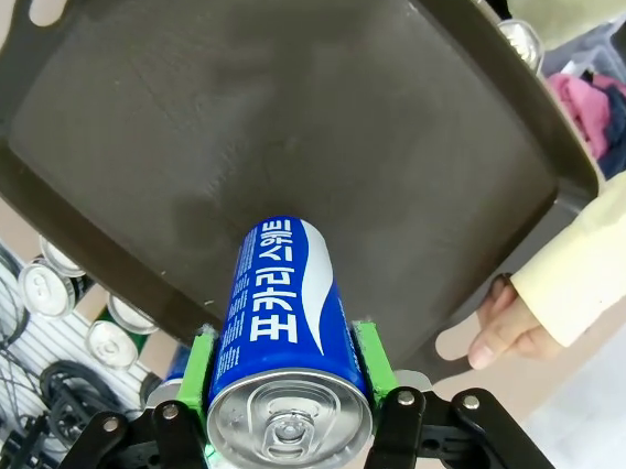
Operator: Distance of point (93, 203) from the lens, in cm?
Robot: 25.2 centimetres.
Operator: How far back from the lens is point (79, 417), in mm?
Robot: 635 millimetres.
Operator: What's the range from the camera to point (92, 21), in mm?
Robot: 206 millimetres.
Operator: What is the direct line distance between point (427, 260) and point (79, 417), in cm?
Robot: 73.1 centimetres.
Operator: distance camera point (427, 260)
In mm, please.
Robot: 288 millimetres.
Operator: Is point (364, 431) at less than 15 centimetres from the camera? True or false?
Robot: True.
